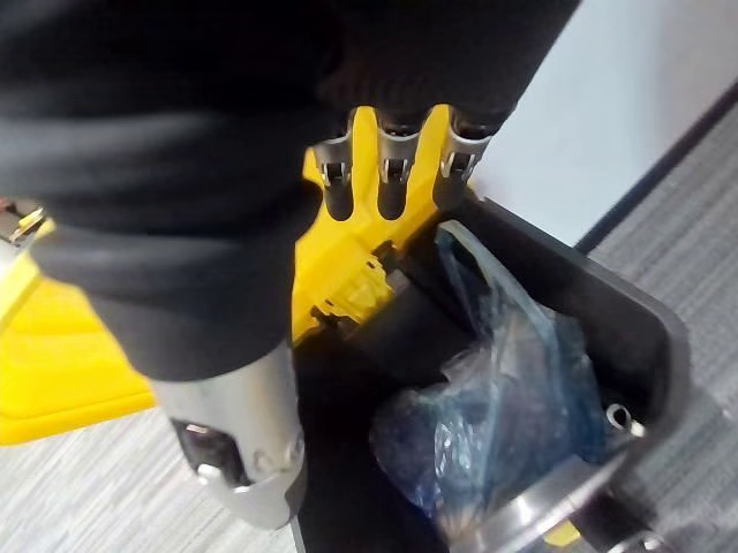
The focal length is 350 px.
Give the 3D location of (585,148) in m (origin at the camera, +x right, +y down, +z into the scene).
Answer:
(0.350, -0.214, 0.544)

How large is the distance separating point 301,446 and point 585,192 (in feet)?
2.25

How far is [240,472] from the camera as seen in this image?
0.200ft

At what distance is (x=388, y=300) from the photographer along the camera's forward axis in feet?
1.58

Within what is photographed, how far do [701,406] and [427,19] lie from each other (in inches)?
26.81

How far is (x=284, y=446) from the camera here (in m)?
0.07

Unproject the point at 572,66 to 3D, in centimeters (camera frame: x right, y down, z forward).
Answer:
(28.0, -28.9, 46.0)

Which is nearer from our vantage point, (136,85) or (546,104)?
(136,85)

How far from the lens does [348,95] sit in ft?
0.21

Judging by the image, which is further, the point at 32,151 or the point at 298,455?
the point at 298,455

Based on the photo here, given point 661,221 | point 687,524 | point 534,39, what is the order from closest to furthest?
point 534,39, point 687,524, point 661,221

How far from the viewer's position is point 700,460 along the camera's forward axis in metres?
0.46

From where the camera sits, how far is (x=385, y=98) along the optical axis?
0.227 feet

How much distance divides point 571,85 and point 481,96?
20.87 inches

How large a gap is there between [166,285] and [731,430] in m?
0.70

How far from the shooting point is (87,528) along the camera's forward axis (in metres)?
0.78

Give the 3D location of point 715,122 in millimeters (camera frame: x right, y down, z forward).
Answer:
(688, -315, 662)

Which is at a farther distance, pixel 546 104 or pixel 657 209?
pixel 657 209

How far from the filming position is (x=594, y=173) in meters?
0.58

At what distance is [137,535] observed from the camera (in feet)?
2.48

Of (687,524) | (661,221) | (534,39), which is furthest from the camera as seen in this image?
(661,221)

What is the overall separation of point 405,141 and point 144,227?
11.6 cm

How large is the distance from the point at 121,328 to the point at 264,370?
0.069ft
